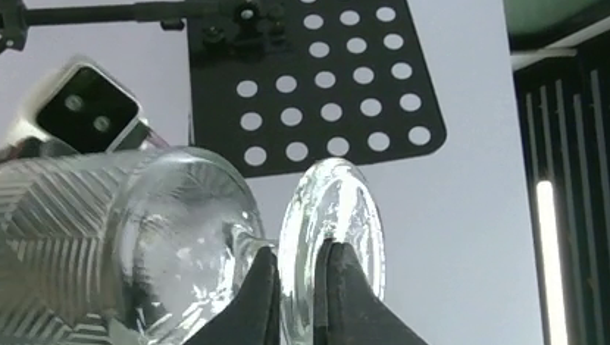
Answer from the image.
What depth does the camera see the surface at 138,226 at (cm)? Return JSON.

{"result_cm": 16.5}

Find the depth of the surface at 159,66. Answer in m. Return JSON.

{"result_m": 0.923}

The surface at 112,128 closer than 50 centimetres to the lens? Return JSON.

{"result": true}

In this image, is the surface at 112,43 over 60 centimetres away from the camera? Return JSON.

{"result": true}

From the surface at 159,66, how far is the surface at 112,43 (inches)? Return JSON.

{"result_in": 2.9}

